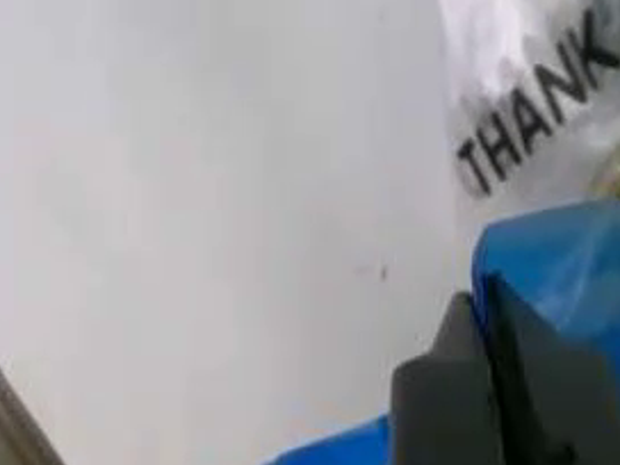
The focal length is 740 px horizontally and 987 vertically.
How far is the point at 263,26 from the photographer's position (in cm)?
56.5

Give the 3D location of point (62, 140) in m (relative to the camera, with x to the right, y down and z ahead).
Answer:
(-0.225, -0.062, 0.729)

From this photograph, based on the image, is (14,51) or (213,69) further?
(14,51)

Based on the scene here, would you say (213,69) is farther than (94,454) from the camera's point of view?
No

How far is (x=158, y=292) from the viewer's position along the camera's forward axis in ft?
2.382

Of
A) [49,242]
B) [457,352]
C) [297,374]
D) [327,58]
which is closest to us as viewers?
[457,352]

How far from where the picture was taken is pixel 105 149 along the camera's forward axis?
70.0cm

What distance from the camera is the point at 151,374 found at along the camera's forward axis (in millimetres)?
774

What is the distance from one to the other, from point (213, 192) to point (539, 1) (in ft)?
1.065

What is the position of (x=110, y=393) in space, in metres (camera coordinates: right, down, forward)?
(-0.211, 0.131, 0.821)

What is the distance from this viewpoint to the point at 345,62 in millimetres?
536

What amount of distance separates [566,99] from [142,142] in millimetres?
391

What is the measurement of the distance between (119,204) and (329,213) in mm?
229

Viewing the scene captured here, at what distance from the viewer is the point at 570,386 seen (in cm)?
10.5

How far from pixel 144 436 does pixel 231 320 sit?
199 millimetres

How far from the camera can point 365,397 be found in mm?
625

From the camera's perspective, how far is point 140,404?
0.802 meters

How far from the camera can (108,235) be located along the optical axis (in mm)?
738

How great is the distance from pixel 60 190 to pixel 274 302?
246mm

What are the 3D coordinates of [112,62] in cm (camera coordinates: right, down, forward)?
(-16.2, -10.5, 66.2)

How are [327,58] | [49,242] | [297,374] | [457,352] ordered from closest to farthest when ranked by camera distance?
[457,352], [327,58], [297,374], [49,242]

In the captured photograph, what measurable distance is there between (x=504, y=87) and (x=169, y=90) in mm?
304

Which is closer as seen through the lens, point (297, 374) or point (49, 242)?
point (297, 374)
